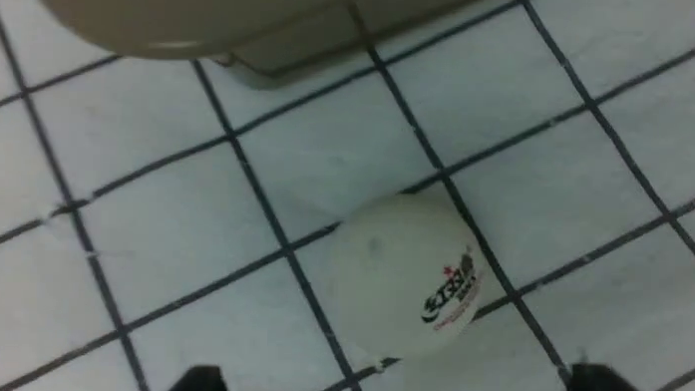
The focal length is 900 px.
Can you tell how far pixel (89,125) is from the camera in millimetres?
279 mm.
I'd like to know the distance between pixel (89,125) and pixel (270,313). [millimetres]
84 mm.
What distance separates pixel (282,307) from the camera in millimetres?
253 mm.
